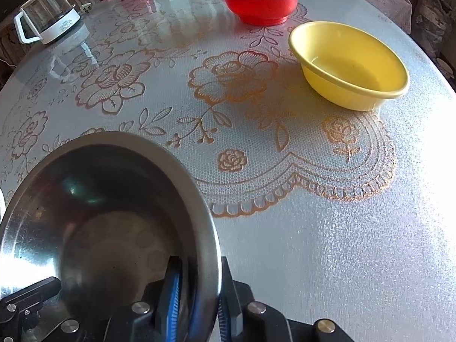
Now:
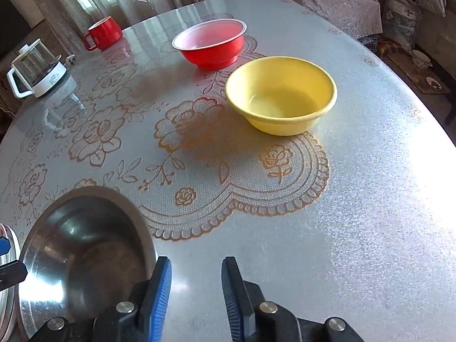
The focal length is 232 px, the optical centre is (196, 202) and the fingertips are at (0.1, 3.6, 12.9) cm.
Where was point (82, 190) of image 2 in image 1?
[93, 138]
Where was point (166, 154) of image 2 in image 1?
[205, 106]
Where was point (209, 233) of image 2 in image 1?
[263, 212]
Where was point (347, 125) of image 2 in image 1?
[408, 114]
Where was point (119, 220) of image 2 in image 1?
[139, 183]
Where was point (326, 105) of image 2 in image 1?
[402, 86]
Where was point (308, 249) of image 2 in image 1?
[375, 246]
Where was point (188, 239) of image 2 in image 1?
[235, 216]
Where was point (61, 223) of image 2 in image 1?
[60, 180]
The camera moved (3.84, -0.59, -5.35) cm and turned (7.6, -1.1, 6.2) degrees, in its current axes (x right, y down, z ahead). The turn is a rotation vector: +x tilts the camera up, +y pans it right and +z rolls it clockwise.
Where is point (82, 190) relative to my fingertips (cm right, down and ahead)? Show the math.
Match in image 1: (93, 138)
Lens distortion: too large to triangulate
Estimated depth ≈ 19.8 cm
Right of the camera ≈ -10.6 cm
Down from the camera ≈ -1.1 cm
Offset = (right, down, depth) − fingertips = (-10.6, -1.1, 19.8) − (0.1, 3.6, 12.9) = (-10.7, -4.7, 6.9) cm
If I closed now, would that point be between the fingertips? no
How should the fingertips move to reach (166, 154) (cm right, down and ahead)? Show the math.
Match in image 1: (205, 106)
Lens distortion: small
Corrected for the turn = (205, 106) rotated by (-7.6, 1.1, -6.2) degrees = (201, 140)
Disparity in x = 201 − 166 = 35 px
Pixels from centre = 201 − 196 = 5 px
Depth = (focal length × move right − pixels from centre × move ahead) / disparity = (232 × 3.84 − 5 × (-5.35)) / 35 = (890.88 − (-26.75)) / 35 = 917.63 / 35 = 26.2 cm
Right of the camera ≈ -3.4 cm
Down from the camera ≈ -5.6 cm
Offset = (right, down, depth) − fingertips = (-3.4, -5.6, 26.2) − (0.1, 3.6, 12.9) = (-3.5, -9.2, 13.3) cm
If I closed now, would that point be between the fingertips? no
